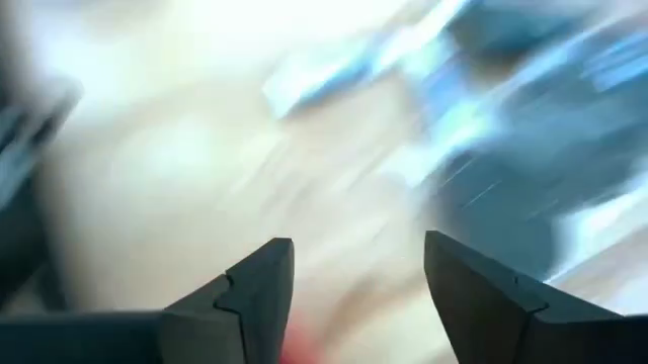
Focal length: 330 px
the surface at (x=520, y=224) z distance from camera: 8.6 inches
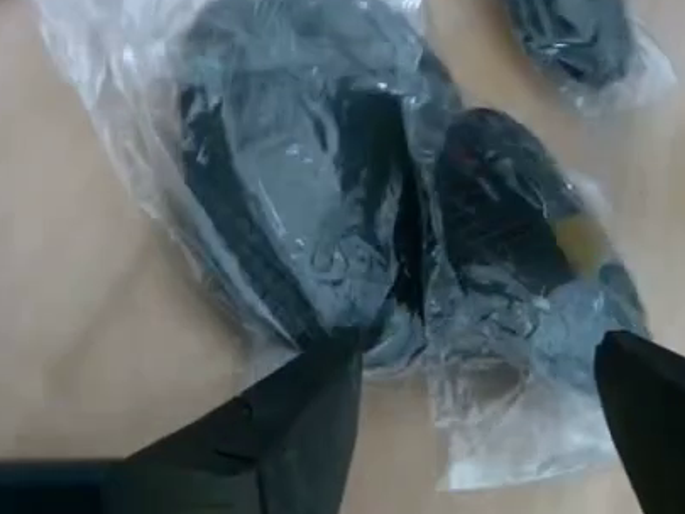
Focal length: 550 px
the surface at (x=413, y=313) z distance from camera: 4.7 inches
